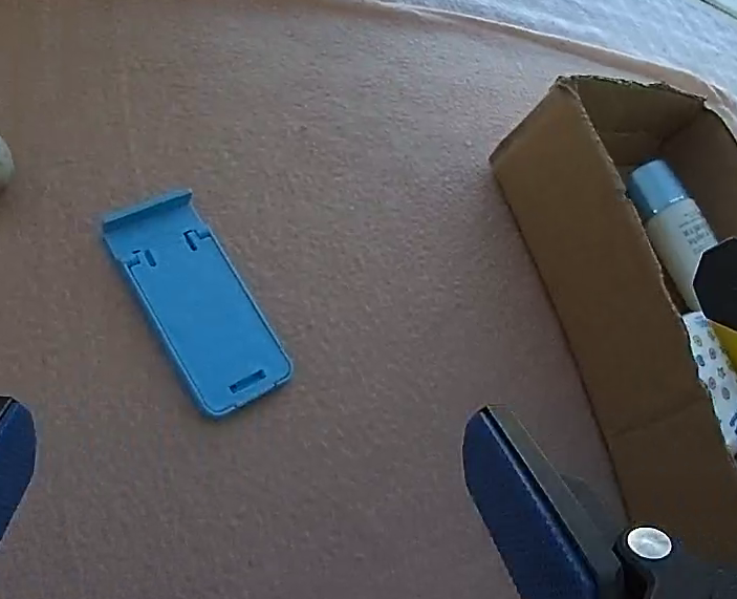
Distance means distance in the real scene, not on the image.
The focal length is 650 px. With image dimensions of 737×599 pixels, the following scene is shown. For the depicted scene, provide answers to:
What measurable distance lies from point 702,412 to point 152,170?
0.772ft

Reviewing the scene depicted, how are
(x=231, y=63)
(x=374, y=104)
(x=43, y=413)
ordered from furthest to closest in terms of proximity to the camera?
(x=374, y=104), (x=231, y=63), (x=43, y=413)

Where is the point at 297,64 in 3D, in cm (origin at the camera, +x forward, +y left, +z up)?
(29.1, 3.2, 11.1)

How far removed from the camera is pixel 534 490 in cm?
9.2

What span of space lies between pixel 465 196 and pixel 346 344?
107 mm

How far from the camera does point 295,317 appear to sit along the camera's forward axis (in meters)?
0.234

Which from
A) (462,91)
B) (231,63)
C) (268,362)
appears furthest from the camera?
(462,91)

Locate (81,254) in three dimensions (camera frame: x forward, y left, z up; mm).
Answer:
(204, 97, 14)

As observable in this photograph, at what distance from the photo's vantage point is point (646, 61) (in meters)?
0.492

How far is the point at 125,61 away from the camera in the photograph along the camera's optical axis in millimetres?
245

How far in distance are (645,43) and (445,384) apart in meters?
0.447

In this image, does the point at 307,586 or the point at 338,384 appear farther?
the point at 338,384

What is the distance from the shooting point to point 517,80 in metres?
0.374

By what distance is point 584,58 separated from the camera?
17.11 inches

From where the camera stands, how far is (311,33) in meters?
0.306

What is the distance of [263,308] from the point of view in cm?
22.9

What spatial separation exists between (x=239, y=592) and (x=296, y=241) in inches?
5.17

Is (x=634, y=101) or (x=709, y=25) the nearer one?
(x=634, y=101)

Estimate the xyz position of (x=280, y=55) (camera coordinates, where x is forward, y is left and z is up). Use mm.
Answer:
(289, 40, 116)

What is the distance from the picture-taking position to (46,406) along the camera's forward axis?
0.178m

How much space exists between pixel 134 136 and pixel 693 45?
2.060 feet

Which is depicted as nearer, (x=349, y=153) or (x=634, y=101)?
(x=349, y=153)

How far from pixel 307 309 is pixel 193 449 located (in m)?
0.069
